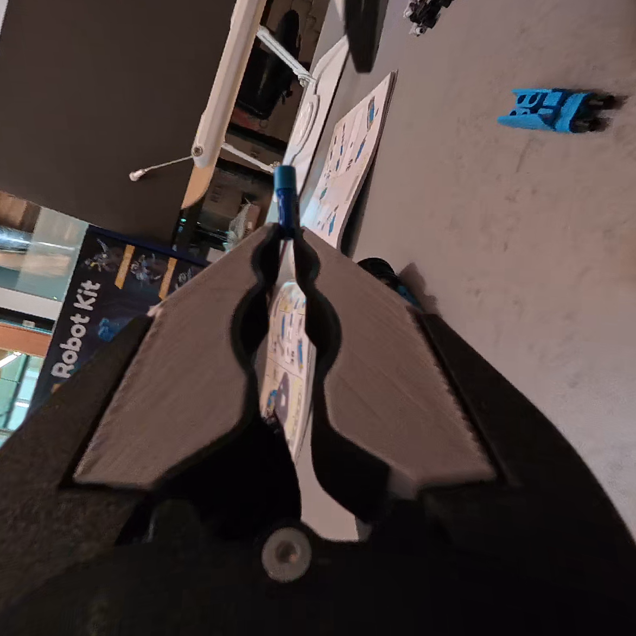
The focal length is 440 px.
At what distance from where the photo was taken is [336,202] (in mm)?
379

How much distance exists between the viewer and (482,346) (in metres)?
0.20

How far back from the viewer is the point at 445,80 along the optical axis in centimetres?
27.8

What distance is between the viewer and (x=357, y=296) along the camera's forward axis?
4.00 inches

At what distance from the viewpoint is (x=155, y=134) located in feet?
1.58

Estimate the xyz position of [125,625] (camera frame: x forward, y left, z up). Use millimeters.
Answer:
(49, 20, -31)

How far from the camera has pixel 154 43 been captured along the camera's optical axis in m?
0.46

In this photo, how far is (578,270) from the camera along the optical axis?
0.16 meters

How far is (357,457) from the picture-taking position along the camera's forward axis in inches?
2.82

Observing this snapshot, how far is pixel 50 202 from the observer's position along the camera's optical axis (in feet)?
1.67

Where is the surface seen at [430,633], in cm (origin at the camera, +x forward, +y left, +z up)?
(5.0, -1.1, -3.2)
